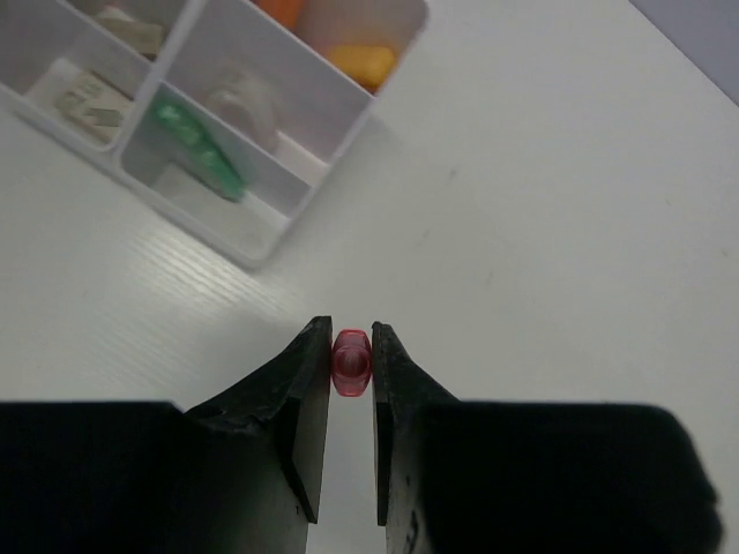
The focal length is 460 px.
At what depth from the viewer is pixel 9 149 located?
282 millimetres

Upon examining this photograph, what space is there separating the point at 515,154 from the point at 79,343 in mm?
354

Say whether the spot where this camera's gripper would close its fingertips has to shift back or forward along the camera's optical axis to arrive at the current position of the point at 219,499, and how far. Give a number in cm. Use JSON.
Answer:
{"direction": "back", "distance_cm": 10.3}

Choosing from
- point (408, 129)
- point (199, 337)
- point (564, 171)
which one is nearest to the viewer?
point (199, 337)

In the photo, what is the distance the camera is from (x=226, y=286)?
31.1 cm

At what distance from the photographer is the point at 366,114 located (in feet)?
0.750

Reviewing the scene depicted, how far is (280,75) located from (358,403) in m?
0.222

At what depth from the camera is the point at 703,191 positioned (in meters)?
0.437

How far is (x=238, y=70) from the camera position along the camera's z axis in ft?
0.885

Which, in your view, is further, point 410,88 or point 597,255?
point 597,255

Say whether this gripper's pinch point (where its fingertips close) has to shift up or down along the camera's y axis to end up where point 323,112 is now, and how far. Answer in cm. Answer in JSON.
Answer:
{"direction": "up", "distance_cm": 11.5}

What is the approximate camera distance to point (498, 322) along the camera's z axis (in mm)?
365

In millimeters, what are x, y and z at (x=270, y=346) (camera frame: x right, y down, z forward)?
(-69, 46, 315)

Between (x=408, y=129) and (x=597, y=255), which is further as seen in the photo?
(x=597, y=255)

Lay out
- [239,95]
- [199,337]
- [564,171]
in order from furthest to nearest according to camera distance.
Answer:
[564,171], [199,337], [239,95]

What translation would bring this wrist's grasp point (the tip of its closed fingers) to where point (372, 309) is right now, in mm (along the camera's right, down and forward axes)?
(8, 5, 188)

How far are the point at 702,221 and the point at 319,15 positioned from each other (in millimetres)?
403

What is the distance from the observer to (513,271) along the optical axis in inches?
14.65

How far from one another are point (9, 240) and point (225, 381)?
0.159 m

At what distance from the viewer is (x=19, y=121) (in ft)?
0.934

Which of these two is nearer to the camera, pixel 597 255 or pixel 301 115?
pixel 301 115

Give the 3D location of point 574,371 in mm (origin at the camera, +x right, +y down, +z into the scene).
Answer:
(173, 76, 380)

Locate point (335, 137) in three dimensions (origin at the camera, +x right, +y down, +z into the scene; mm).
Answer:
(-21, -89, 283)

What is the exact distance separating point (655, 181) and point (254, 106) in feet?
1.208

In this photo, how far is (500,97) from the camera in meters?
0.383

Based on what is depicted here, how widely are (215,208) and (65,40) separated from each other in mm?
121

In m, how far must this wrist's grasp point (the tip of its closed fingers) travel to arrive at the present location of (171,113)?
0.164
